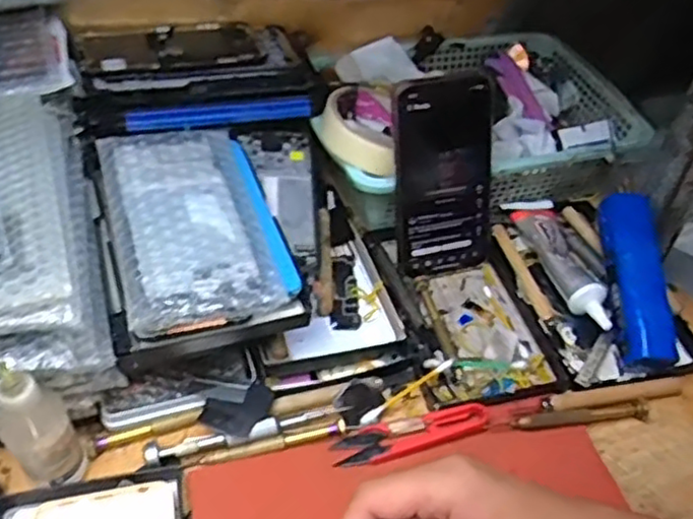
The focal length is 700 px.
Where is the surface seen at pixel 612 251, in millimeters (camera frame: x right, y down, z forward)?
(192, -5, 502)

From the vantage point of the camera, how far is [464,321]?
0.516m

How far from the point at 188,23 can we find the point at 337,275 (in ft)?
0.795

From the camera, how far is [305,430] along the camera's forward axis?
17.18 inches

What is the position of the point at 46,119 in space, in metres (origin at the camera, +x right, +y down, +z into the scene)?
(-0.190, -0.088, 0.449)

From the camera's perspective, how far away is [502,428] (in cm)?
44.3

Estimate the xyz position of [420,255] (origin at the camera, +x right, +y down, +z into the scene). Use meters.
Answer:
(0.057, -0.003, 0.536)

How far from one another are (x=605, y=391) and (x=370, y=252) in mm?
195

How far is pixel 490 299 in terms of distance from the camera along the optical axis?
1.731 feet

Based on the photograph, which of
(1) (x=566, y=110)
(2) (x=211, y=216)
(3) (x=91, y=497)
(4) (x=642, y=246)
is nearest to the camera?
(3) (x=91, y=497)

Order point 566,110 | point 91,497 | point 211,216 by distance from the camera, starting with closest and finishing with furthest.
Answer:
point 91,497 → point 211,216 → point 566,110

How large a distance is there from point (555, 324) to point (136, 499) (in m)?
0.314

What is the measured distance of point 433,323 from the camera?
1.660 ft

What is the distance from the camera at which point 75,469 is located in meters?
0.405

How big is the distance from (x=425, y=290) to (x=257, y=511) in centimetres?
20.8

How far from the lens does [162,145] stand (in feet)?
1.607

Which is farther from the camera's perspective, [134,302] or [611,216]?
[611,216]

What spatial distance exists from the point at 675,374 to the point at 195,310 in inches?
13.01

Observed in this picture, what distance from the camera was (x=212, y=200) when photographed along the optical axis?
0.458 meters

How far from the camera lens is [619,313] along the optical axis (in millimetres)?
494

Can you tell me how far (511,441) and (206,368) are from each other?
203 mm

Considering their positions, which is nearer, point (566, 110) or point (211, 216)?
point (211, 216)

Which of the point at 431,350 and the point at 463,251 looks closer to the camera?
the point at 431,350
